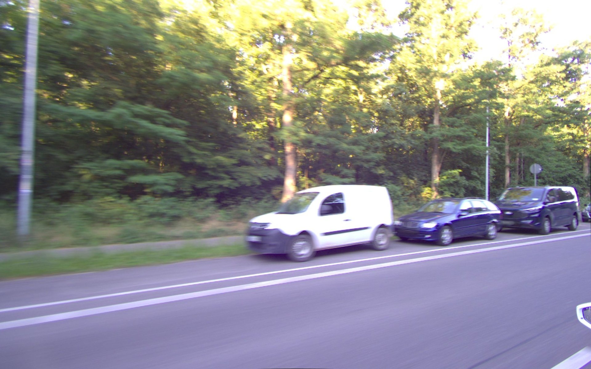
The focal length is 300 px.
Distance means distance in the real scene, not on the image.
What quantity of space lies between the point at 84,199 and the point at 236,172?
6.03 m

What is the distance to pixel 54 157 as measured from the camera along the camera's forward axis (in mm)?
11716

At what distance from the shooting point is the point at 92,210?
34.4 feet

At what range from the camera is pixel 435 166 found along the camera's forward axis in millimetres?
21806

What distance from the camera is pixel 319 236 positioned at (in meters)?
7.33

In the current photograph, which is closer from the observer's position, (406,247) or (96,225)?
(406,247)

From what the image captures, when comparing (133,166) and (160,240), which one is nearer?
(160,240)

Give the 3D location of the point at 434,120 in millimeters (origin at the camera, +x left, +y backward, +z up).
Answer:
(-9939, -21971, 4607)

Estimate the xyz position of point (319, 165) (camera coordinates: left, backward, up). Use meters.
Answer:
(-1.37, -18.65, 1.23)

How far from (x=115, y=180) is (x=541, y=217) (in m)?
17.2

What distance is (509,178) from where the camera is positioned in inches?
1053

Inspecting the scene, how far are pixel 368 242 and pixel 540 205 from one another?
901 cm

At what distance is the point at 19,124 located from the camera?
11094 mm

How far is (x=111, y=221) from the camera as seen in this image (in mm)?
10628

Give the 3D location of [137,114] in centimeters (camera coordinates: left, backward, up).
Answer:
(642, -1212, 278)

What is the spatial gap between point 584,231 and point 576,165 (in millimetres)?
36954

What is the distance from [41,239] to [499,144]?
30.0 meters

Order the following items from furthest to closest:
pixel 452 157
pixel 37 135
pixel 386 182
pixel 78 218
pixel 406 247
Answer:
pixel 452 157 → pixel 386 182 → pixel 37 135 → pixel 78 218 → pixel 406 247

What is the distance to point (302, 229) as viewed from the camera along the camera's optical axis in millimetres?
7354

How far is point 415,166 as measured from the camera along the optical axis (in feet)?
73.8

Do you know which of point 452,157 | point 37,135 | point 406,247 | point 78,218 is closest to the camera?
point 406,247

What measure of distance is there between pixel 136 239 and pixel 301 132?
337 inches

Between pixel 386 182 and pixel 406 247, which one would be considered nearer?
pixel 406 247
